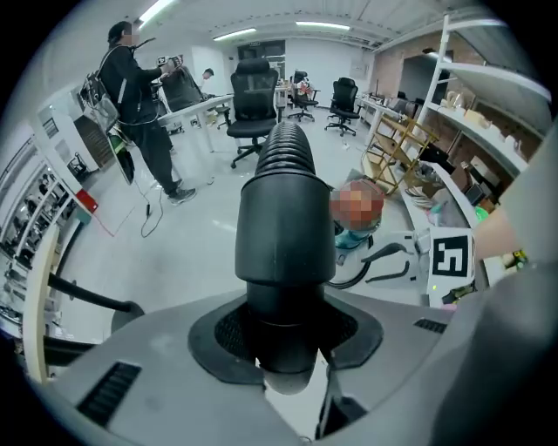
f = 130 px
Operator: Compared with the surface at (389,226), is the surface at (181,116) closer to the camera? Reply YES or NO.
Robot: YES
Operator: Of the surface at (163,250) and the surface at (206,169), which sits deeper in the scene?
Robot: the surface at (206,169)
Operator: In the actual world, the surface at (354,187) is how far from the surface at (206,169) in inches?
Robot: approximately 51.6 inches
Operator: How far is the surface at (389,226) to the surface at (230,115) in inches?
Robot: approximately 81.4 inches
Operator: i need the depth for the surface at (230,115)
Report lengths in inches.
Robot: approximately 49.7 inches
Operator: Which of the surface at (360,277) and the surface at (354,187) is the camera farther from?
Robot: the surface at (360,277)
Operator: how far between the surface at (181,116) and the surface at (163,250)
Report lengths in inches.
Robot: approximately 41.9 inches
